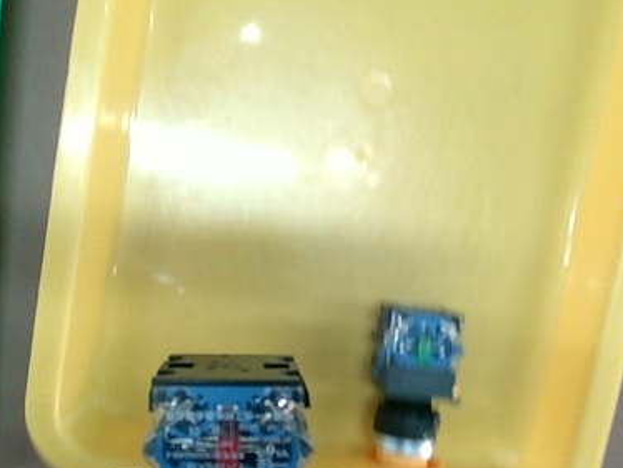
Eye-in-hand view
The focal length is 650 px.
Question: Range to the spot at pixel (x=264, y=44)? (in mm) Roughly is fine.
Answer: 299 mm

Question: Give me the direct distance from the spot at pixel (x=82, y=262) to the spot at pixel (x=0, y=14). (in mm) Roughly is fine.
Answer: 117 mm

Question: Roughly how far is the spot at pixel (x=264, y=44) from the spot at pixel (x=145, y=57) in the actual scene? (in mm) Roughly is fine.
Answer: 54 mm

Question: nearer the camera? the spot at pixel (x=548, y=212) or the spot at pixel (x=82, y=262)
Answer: The spot at pixel (x=82, y=262)

